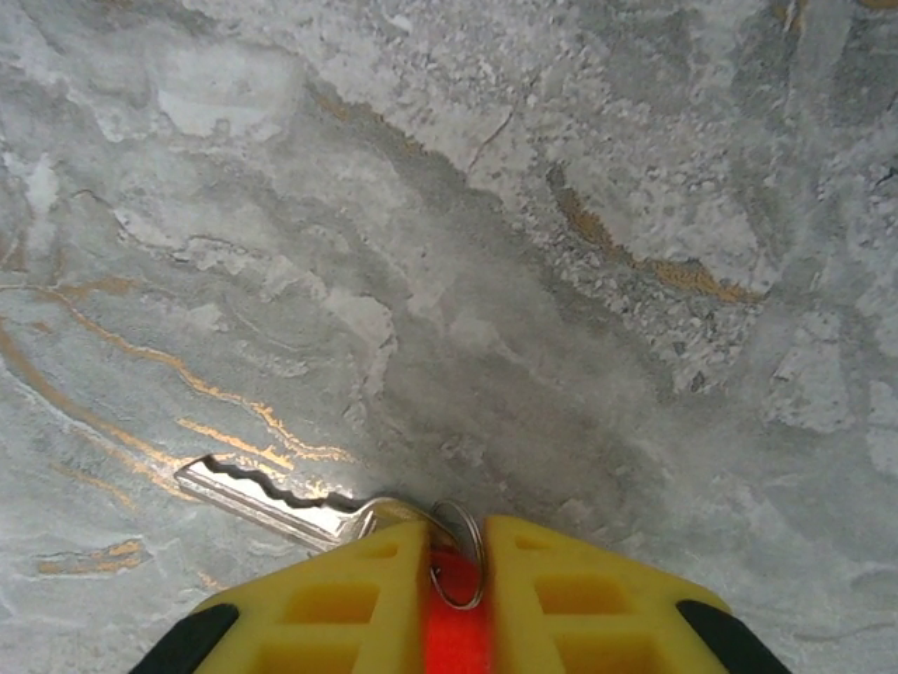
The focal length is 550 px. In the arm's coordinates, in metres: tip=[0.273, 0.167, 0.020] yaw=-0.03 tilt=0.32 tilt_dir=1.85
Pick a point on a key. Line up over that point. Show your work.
Key: at (268, 497)
Spot straight below the gripper: (459, 529)
Error right in the image ≈ -0.035 m
Error up in the image ≈ 0.005 m
Image right, in the arm's axes = (cos(yaw), sin(yaw)) = (cos(-0.03), sin(-0.03)) = (1.000, -0.030)
Image up, in the arm's axes = (-sin(yaw), cos(yaw)) = (0.030, 1.000)
Move = error right × image right + error up × image up = -0.035 × (1.000, -0.030) + 0.005 × (0.030, 1.000) = (-0.035, 0.006) m
Target = tip + move = (0.273, 0.167) + (-0.035, 0.006) = (0.238, 0.173) m
Length of the move = √((-0.035)² + 0.006²) = 0.036 m
Lined up before moving (within 0.02 m)? 0.036 ≥ 0.02, so no
